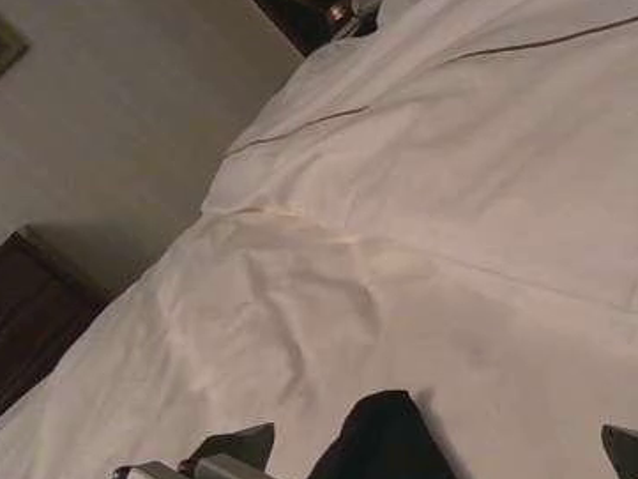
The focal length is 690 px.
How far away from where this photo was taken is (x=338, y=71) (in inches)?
41.00

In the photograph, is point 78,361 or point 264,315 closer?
point 264,315

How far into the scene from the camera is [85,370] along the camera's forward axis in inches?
49.43

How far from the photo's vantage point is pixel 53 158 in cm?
339.8

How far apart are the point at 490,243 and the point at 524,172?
0.163 feet

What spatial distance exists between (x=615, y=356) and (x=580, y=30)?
0.241 m

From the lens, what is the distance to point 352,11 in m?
2.349

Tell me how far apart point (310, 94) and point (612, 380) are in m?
0.839

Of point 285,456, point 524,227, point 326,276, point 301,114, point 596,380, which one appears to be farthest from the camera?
point 301,114

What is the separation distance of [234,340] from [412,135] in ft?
1.098

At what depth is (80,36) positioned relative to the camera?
3395 millimetres

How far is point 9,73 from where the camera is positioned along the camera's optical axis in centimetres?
332.2

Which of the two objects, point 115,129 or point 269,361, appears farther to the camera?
point 115,129

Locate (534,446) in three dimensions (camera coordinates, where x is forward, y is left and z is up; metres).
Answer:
(0.347, -0.113, -0.109)

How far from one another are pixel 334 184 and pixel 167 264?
0.778m

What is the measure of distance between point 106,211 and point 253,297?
2.802 metres

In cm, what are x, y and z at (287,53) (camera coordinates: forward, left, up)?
(369.2, 15.4, 95.8)

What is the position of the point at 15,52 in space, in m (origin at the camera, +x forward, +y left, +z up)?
(3.319, 1.341, 0.830)

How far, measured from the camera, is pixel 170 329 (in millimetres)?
985

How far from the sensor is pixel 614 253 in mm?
344

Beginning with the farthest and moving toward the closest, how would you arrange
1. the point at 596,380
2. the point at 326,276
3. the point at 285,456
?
1. the point at 326,276
2. the point at 285,456
3. the point at 596,380

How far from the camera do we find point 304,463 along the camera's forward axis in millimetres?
496

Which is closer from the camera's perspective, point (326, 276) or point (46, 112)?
point (326, 276)
